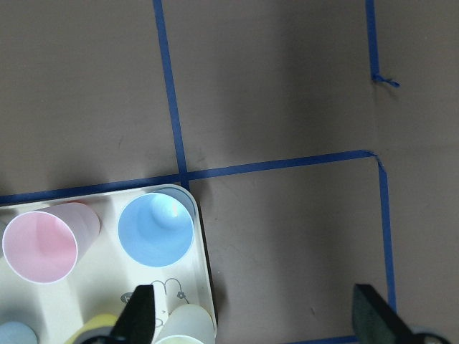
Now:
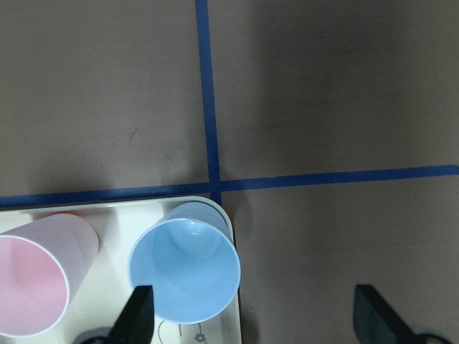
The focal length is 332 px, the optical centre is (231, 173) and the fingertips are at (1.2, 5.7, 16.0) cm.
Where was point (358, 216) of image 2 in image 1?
[293, 194]
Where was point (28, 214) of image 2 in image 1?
[47, 204]
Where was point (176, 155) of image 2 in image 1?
[153, 155]
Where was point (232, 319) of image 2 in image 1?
[204, 280]
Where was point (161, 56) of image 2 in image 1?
[137, 83]
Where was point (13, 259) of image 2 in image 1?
[38, 234]
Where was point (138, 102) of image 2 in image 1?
[123, 117]
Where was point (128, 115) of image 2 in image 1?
[116, 127]
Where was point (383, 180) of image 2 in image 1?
[309, 165]
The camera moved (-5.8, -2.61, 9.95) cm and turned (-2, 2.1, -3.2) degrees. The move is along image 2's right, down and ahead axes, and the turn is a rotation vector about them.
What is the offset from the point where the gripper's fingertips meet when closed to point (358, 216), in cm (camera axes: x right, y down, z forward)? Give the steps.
Match in image 1: (293, 194)
Lens distortion: small
Corrected for the turn = (293, 194) rotated by (2, -2.1, 3.2) degrees = (279, 185)
Shift in x = 279 - 358 = -79 px
Pixels from centre = 279 - 231 = 48 px
Depth = (focal length * move right - pixels from centre * move ahead) / shift = (332 * (-5.8) - 48 * 9.95) / (-79) = (-1925.6 - 477.6) / (-79) = -2403.2 / (-79) = 30.4 cm
Right of the camera = (x - centre x) * depth / focal length = (358 - 231) * 30.4 / 332 = 11.6 cm
Down from the camera = (y - centre y) * depth / focal length = (216 - 173) * 30.4 / 332 = 3.9 cm
Offset = (right, down, depth) - fingertips = (11.6, 3.9, 30.4) - (1.2, 5.7, 16.0) = (10.4, -1.8, 14.4) cm
Between the fingers? no
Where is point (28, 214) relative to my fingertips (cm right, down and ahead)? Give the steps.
Match in image 1: (47, 204)
Lens distortion: small
Corrected for the turn = (47, 204) rotated by (2, -2.1, 3.2) degrees = (30, 182)
Shift in y = 182 - 214 = -32 px
Pixels from centre = 182 - 173 = 9 px
Depth = (focal length * move down - pixels from centre * move ahead) / shift = (332 * (-2.61) - 9 * 9.95) / (-32) = (-866.52 - 89.55) / (-32) = -956.07 / (-32) = 29.9 cm
Right of the camera = (x - centre x) * depth / focal length = (28 - 231) * 29.9 / 332 = -18.3 cm
Down from the camera = (y - centre y) * depth / focal length = (214 - 173) * 29.9 / 332 = 3.7 cm
Offset = (right, down, depth) - fingertips = (-18.3, 3.7, 29.9) - (1.2, 5.7, 16.0) = (-19.5, -2.0, 13.9) cm
Between the fingers? no
